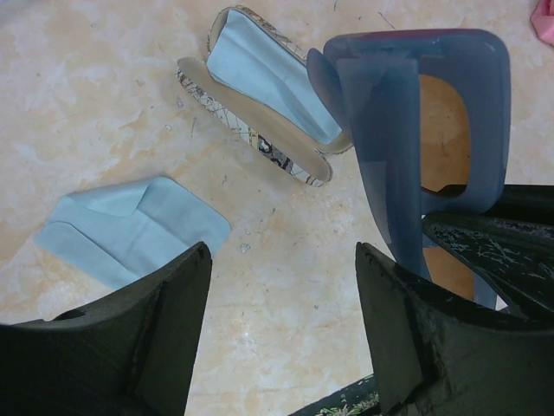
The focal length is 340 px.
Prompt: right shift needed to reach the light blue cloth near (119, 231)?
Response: No

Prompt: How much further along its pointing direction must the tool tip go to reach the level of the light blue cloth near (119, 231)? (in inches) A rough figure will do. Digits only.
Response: 4

